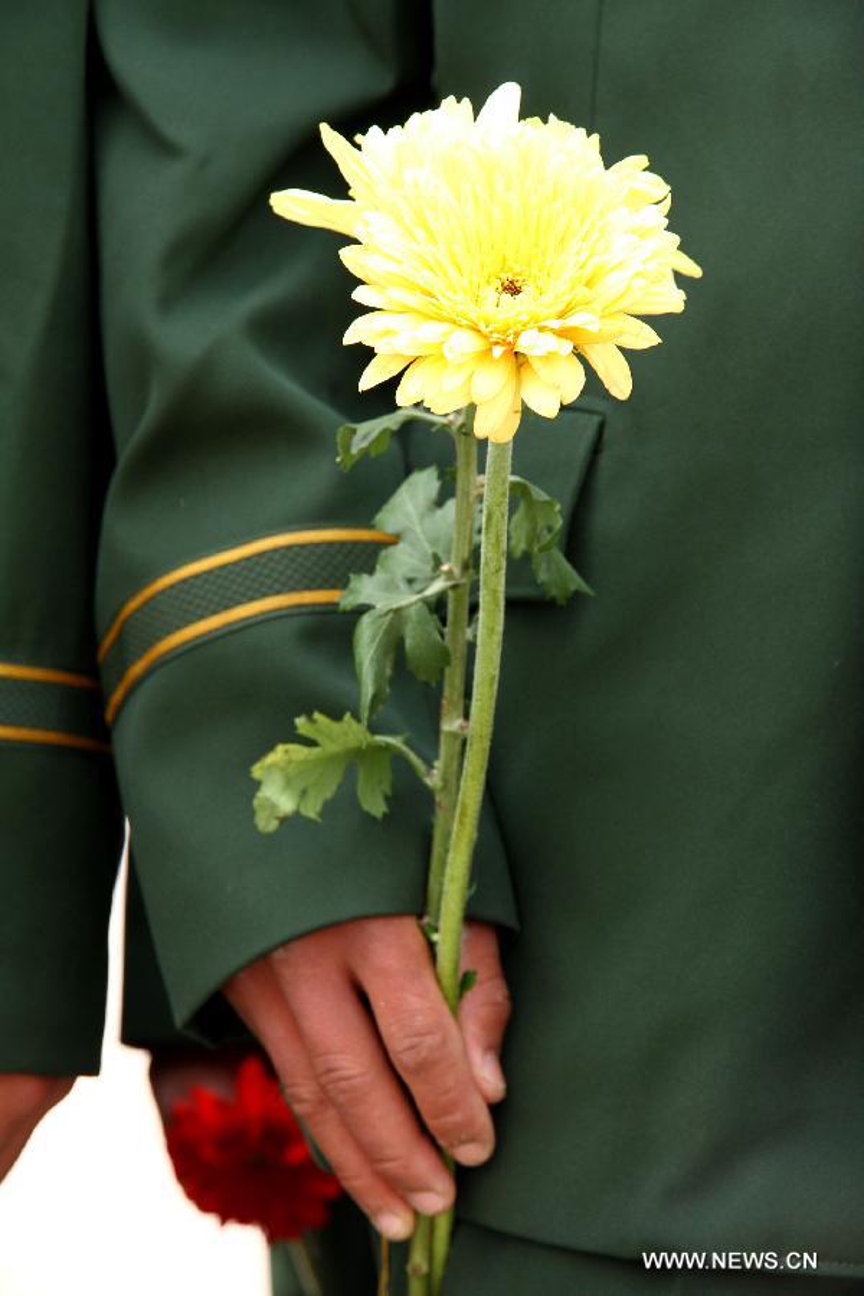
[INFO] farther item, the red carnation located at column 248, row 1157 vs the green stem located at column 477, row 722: the red carnation
